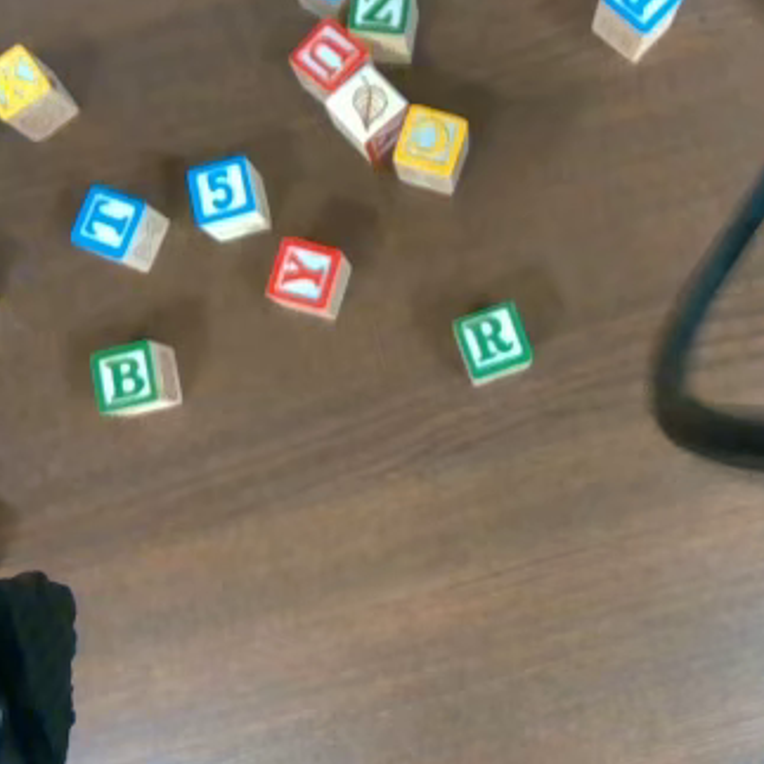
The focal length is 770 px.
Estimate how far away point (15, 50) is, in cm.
38.9
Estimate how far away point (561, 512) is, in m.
0.376
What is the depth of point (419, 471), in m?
0.381
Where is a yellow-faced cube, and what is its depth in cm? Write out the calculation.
Pixel: (431, 154)
Edge pixels: (422, 185), (442, 112)
Apparent size = √((442 − 422)² + (185 − 112)²) = 76 px
True size ≈ 3.6 cm
Depth = focal length × true size ÷ apparent size = 770 × 3.6 ÷ 76 = 36.5 cm
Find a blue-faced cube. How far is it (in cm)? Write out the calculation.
Pixel: (121, 225)
Edge pixels: (107, 259), (132, 198)
Apparent size = √((132 − 107)² + (259 − 198)²) = 66 px
True size ≈ 3.2 cm
Depth = focal length × true size ÷ apparent size = 770 × 3.2 ÷ 66 = 37.3 cm
